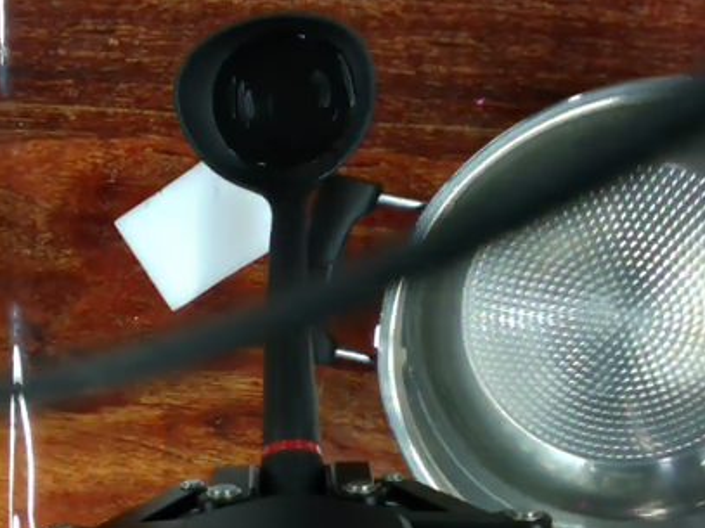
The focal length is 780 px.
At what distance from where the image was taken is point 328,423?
0.538 meters

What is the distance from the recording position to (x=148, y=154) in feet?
1.692

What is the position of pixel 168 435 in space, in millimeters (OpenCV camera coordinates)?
(-132, 123, 554)

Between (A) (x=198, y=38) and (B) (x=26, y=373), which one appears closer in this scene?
(A) (x=198, y=38)

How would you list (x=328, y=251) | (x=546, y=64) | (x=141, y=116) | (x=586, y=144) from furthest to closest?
(x=141, y=116) → (x=546, y=64) → (x=586, y=144) → (x=328, y=251)

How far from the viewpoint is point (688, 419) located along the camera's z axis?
499mm

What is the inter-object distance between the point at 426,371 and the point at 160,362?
0.624 feet

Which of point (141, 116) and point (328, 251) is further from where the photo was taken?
point (141, 116)

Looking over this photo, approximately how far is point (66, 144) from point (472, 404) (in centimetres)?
31.9

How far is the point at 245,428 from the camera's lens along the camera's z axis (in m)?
0.546

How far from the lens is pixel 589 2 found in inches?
18.51

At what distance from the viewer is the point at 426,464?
43.6cm

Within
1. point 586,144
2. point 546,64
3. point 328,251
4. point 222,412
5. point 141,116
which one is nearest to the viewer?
point 328,251

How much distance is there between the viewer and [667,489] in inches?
19.56

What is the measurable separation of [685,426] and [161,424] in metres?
0.346

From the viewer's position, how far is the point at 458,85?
0.487m

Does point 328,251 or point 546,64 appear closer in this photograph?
point 328,251

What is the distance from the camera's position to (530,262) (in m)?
0.491

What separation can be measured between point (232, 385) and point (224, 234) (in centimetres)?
11.5

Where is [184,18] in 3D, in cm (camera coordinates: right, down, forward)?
(-10.7, -15.7, 49.6)

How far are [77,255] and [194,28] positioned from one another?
0.175 metres

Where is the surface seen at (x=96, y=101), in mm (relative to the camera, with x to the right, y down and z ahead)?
(-170, -108, 512)

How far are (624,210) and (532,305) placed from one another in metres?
0.078
